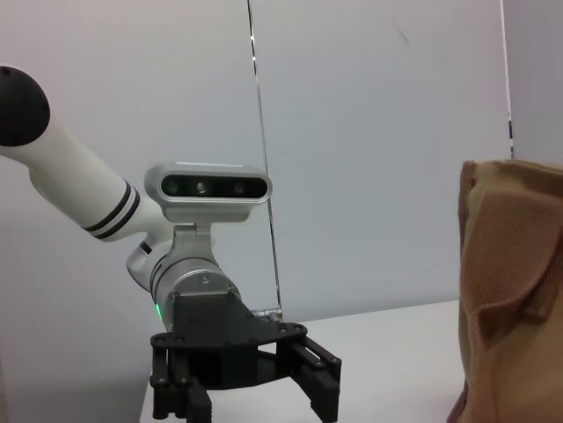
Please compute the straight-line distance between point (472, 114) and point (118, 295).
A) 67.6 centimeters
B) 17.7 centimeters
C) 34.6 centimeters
A)

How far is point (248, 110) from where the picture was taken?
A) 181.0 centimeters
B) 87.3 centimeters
B)

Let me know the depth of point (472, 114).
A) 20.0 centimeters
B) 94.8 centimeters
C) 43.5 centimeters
B)

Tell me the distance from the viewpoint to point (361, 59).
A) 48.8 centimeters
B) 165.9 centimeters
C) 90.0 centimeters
C)

